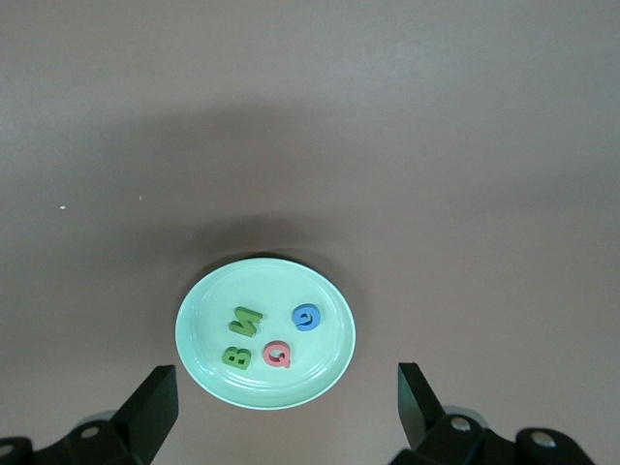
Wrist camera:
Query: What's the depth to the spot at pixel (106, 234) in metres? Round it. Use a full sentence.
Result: Relative to the camera, the spot at pixel (106, 234) sits at a depth of 0.40 metres.
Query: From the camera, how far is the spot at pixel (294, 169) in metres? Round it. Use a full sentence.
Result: The spot at pixel (294, 169) has a depth from the camera of 0.38 metres.
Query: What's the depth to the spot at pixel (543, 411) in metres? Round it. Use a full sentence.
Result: Measured from the camera, the spot at pixel (543, 411) is 0.49 metres away.
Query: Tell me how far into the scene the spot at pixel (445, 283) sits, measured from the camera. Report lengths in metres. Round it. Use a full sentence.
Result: In this image, the depth of the spot at pixel (445, 283) is roughly 0.42 metres.
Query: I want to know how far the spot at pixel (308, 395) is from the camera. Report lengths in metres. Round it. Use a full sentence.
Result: The spot at pixel (308, 395) lies at roughly 0.45 metres from the camera.
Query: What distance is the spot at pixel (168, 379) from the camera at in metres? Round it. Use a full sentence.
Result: The spot at pixel (168, 379) has a depth from the camera of 0.14 metres.
